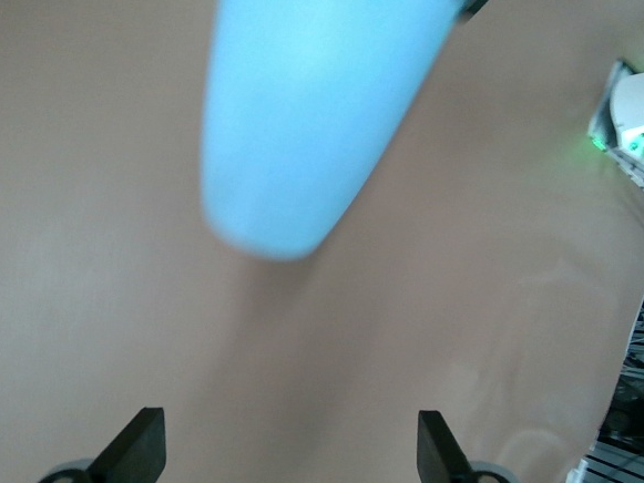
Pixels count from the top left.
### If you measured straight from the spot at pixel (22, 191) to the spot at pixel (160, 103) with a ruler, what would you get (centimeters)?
17.5 cm

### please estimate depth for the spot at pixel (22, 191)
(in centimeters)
45.1 cm

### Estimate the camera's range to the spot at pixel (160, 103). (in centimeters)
50.2 cm

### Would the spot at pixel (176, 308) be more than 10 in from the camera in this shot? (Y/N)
Y

